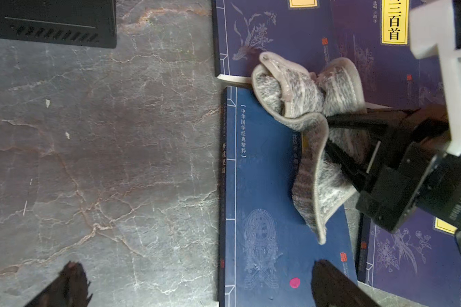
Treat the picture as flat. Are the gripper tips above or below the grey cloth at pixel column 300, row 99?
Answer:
below
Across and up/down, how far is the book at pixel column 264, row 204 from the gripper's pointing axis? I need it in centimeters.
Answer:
right 6.0; down 5.7
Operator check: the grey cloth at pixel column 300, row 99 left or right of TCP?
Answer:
right
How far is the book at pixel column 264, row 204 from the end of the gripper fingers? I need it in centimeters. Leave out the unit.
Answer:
13.4
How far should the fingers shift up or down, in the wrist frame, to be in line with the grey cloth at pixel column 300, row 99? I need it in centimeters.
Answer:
up 2.5
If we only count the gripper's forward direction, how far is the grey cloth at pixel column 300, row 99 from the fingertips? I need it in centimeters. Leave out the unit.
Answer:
14.8
